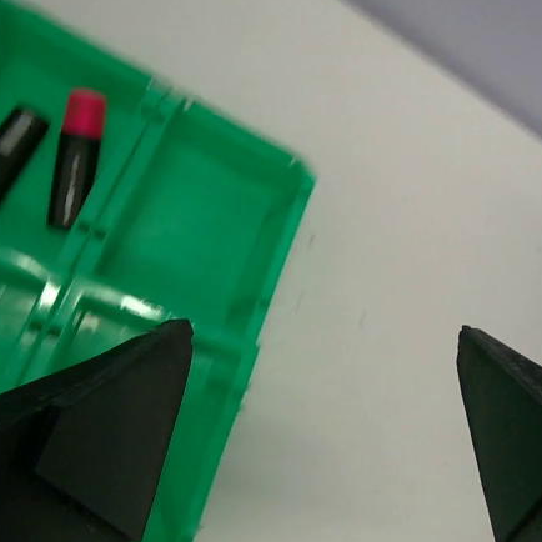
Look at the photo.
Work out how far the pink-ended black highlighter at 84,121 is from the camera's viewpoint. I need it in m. 0.351 m
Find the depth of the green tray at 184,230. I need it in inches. 15.6 in
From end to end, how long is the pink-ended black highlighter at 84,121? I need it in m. 0.104 m
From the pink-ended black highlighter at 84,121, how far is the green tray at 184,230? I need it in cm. 10.5 cm
